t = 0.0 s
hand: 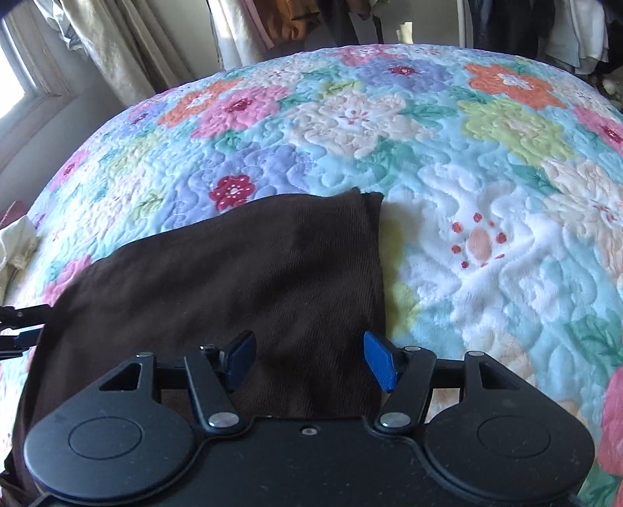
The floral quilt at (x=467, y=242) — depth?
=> 17.9 centimeters
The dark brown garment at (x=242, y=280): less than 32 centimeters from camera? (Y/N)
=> Y
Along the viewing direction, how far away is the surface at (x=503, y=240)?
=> 17.2 centimeters
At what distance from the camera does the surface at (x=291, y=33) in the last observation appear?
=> 67.2 centimeters
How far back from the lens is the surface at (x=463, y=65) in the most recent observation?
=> 35.0 centimeters
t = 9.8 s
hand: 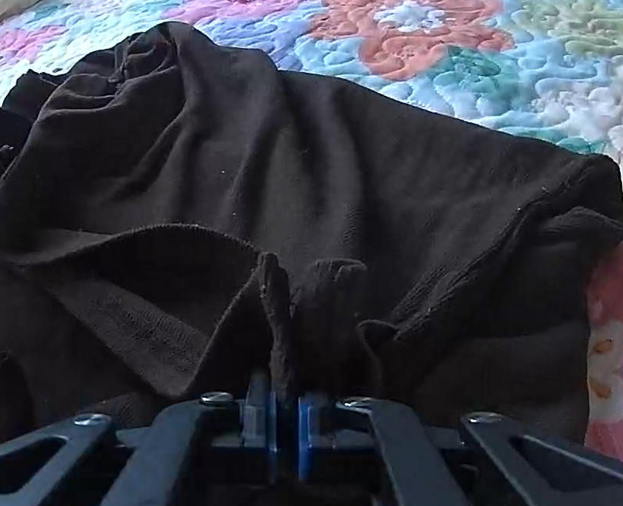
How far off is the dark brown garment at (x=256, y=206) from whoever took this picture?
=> 23.9 centimeters
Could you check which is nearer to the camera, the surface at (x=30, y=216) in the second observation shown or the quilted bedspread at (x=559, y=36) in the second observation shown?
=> the surface at (x=30, y=216) in the second observation shown
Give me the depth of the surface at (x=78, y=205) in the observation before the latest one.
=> 38.5 centimeters
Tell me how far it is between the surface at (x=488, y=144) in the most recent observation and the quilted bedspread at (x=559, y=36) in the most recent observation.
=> 21.3 centimeters
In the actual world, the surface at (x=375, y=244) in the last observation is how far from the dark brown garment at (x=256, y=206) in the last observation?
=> 5.8 centimeters
